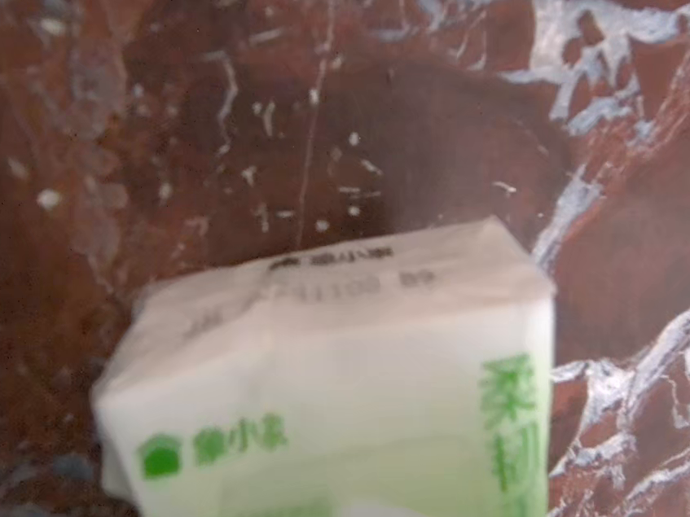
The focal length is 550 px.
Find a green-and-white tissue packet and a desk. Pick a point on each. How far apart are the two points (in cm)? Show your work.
Green-and-white tissue packet: pixel (342, 427), depth ≈ 6.0 cm
Desk: pixel (443, 5), depth ≈ 8.5 cm
Gap in the image plane ≈ 5.5 cm
Depth gap = 8.5 − 6.0 = 2.5 cm
Total distance = √(gap in the image plane² + depth gap²) = √(5.5² + 2.5²) = 6.0 cm
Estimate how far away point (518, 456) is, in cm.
6.4
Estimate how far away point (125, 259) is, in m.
0.07
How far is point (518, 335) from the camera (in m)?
0.06
